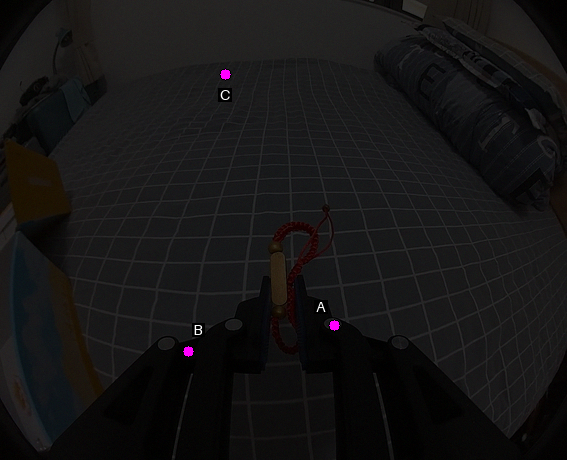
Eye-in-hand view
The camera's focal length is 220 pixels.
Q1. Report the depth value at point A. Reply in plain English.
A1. Roughly 3.0 inches from the viewpoint.

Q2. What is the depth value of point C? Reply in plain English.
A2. I'd say 27.0 inches.

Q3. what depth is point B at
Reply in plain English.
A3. About 2.7 inches.

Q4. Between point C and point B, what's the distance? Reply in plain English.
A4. It's about 36.9 inches.

